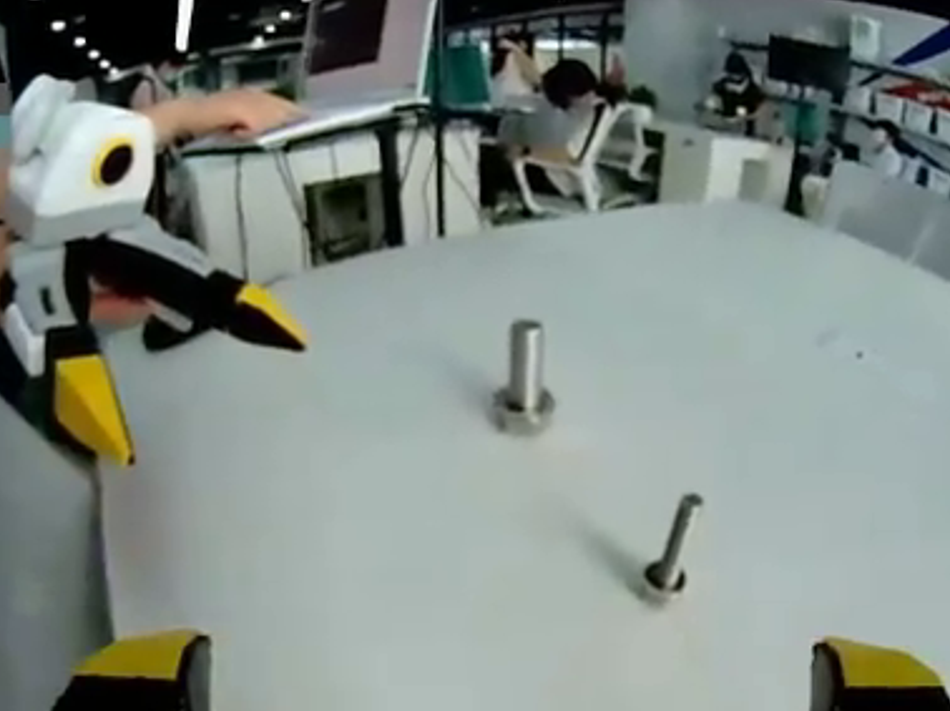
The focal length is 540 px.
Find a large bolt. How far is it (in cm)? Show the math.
Position in the image: (526, 405)
Edges: (517, 432), (542, 329)
Apparent size = sqrt((542 - 517)^2 + (432 - 329)^2) = 106 px
Real size ≈ 6.3 cm
Depth = focal length * real size / apparent size = 540 * 6.3 / 106 = 32.1 cm
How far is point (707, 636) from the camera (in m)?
0.20
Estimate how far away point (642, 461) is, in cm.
30.1
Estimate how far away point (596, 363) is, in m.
0.40
